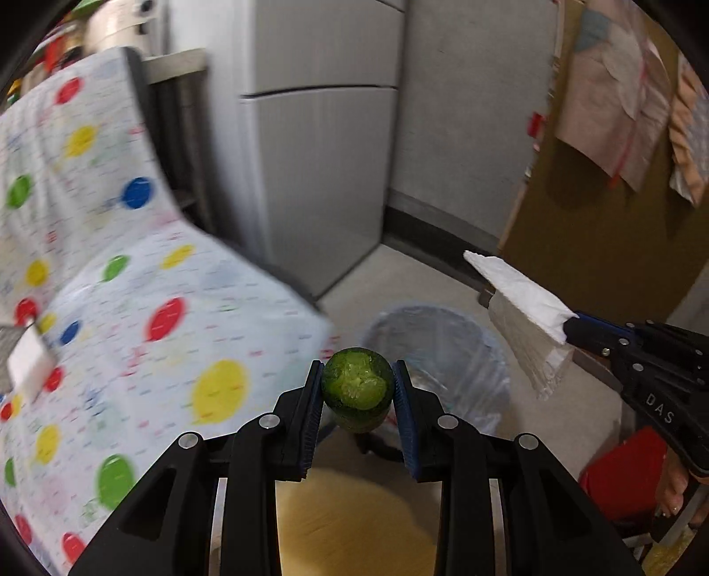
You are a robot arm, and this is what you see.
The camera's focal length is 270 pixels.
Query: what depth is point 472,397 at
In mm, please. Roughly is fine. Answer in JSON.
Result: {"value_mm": 470}
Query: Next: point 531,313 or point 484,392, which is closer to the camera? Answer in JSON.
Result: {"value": "point 531,313"}
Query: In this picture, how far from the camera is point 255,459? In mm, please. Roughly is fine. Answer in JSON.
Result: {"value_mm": 58}
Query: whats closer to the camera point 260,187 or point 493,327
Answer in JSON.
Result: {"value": "point 260,187"}
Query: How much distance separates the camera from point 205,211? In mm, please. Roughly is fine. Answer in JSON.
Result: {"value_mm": 526}
